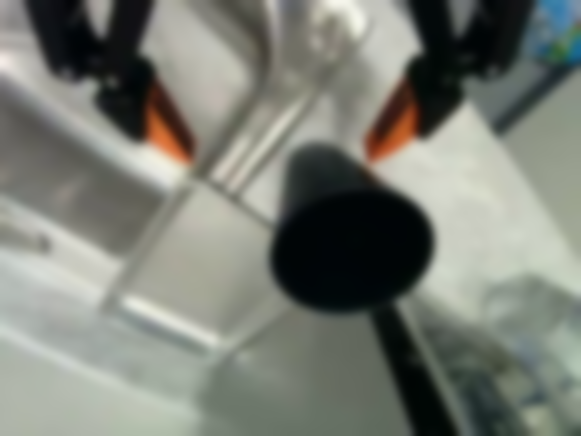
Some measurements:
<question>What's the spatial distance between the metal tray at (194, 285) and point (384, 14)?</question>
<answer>Looks like 43 centimeters.</answer>
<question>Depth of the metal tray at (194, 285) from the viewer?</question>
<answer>I'd say 36 centimeters.</answer>
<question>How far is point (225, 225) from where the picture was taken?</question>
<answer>Estimated at 30 centimeters.</answer>
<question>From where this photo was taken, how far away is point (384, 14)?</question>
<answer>Depth: 20 centimeters.</answer>
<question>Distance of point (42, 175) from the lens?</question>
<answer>About 35 centimeters from the camera.</answer>
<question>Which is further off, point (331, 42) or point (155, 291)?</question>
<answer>I'd go with point (155, 291).</answer>
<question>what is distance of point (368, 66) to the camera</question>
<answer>Close to 23 centimeters.</answer>
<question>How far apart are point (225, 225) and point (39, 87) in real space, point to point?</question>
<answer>My estimate is 48 centimeters.</answer>
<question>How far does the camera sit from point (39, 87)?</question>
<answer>Somewhere near 40 centimeters.</answer>
